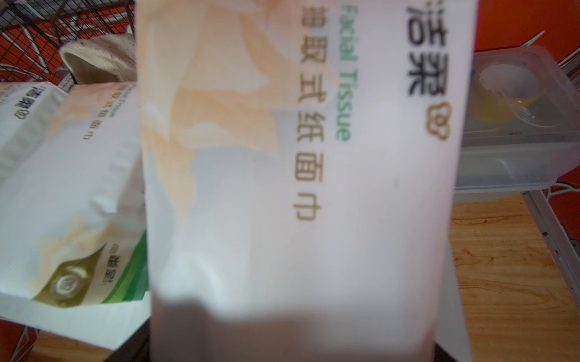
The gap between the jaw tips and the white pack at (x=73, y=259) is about 10.3 centimetres.
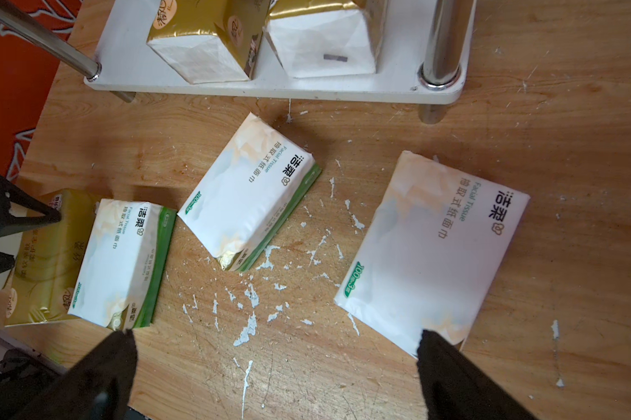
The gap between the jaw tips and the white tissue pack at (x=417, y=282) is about 15.1 centimetres.
